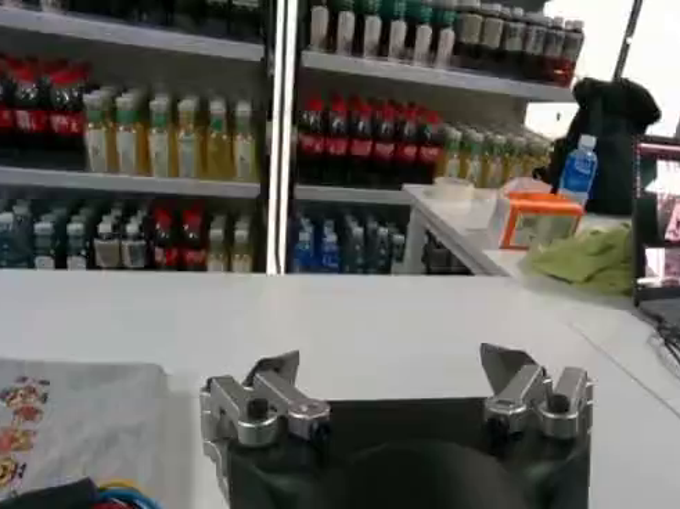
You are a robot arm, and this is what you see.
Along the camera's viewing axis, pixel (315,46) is 126.1 centimetres out.
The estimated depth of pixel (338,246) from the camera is 145.6 centimetres.
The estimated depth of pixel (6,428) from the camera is 34.4 centimetres.
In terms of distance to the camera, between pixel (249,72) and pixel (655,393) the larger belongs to pixel (249,72).
